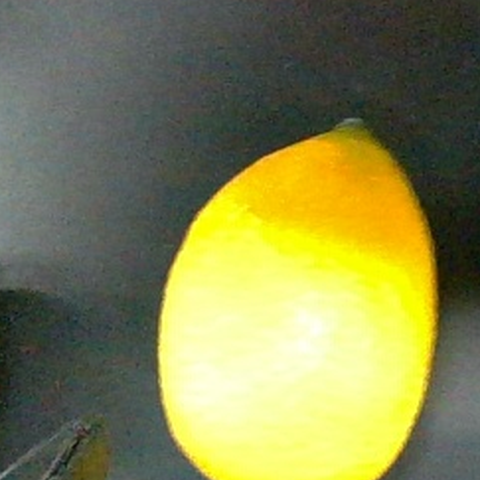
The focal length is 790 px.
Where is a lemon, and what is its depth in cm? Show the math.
Position in the image: (299, 313)
Endpoints: (228, 184), (376, 479)
Span in pixels = √((376 - 228)² + (479 - 184)²) = 330 px
Real span ≈ 7.1 cm
Distance = focal length × real span / span in pixels = 790 × 7.1 / 330 = 17.0 cm
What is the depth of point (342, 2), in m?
0.222
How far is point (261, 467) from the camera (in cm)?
15.9
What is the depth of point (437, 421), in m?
0.199
